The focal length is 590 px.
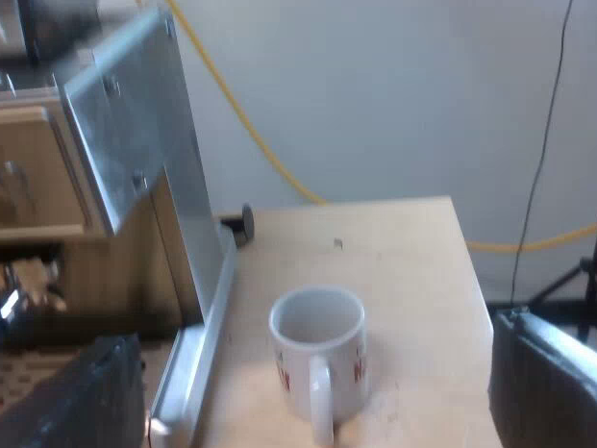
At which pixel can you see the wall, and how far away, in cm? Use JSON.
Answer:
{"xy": [391, 97], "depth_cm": 125.8}

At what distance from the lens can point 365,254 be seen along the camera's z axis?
28.61 inches

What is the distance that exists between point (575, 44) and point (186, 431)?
43.55 inches

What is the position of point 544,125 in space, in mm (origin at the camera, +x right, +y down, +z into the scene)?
(538, -215, 1293)

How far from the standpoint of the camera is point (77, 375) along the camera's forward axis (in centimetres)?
8.7

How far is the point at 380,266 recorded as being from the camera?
2.302ft

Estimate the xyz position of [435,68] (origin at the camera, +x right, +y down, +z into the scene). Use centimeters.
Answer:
(28.4, -32.1, 122.2)

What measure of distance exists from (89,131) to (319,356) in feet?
0.780

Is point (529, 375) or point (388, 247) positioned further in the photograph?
point (388, 247)

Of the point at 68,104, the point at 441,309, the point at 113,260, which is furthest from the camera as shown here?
the point at 441,309

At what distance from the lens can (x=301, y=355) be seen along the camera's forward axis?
466mm

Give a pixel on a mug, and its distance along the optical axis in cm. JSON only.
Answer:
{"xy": [319, 361], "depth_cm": 46.0}

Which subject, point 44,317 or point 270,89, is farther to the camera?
point 270,89

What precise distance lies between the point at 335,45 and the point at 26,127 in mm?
938

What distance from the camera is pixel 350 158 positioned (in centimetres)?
133.8

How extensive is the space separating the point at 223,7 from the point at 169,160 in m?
0.742

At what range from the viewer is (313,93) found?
1255 mm

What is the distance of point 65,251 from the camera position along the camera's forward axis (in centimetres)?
52.3

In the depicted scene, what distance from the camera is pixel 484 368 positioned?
54.8 cm
